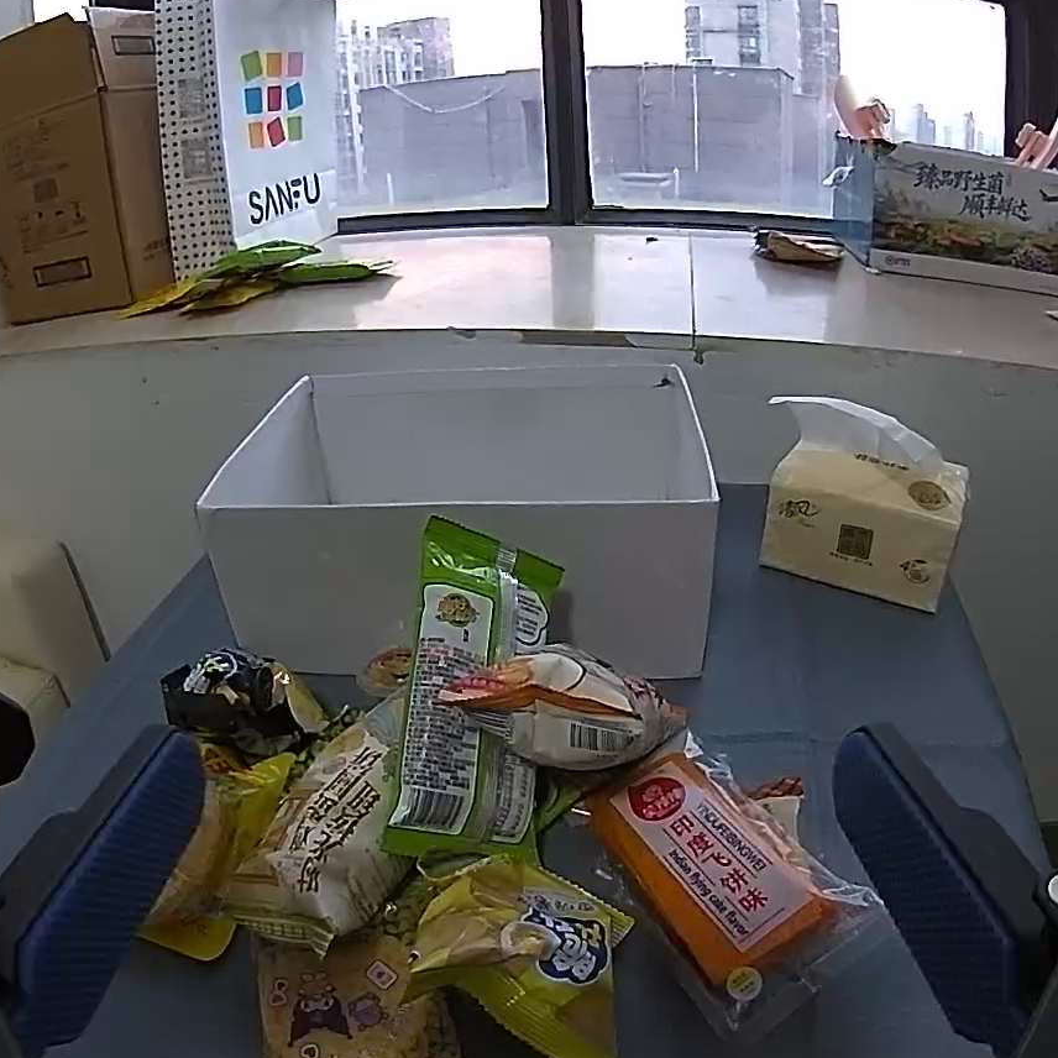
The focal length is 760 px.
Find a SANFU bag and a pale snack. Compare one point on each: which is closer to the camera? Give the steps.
SANFU bag: at (240, 57), depth ≈ 81.0 cm
Pale snack: at (562, 710), depth ≈ 27.6 cm
Comparison: 27.6 < 81.0
Closer to the camera: pale snack
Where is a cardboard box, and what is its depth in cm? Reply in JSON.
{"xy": [62, 97], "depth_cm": 70.1}
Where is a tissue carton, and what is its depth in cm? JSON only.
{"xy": [865, 509], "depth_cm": 45.6}
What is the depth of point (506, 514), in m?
0.39
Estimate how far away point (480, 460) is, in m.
0.59
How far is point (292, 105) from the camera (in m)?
0.95
